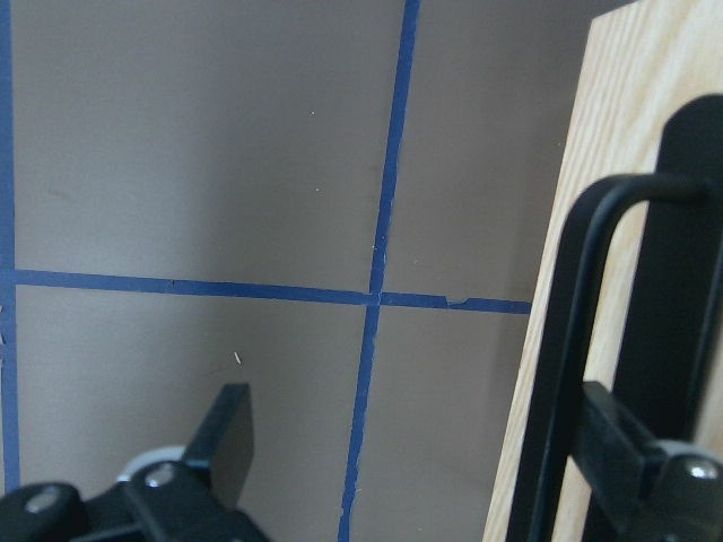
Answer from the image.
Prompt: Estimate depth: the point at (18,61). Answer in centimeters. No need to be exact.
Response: about 31 centimeters

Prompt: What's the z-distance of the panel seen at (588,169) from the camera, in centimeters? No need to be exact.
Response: about 22 centimeters

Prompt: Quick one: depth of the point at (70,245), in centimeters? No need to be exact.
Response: about 33 centimeters

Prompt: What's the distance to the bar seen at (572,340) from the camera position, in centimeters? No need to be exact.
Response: about 13 centimeters

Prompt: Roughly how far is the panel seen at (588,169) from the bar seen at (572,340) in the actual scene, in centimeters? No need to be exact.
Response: about 11 centimeters

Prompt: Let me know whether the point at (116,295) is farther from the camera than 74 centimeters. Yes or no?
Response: no

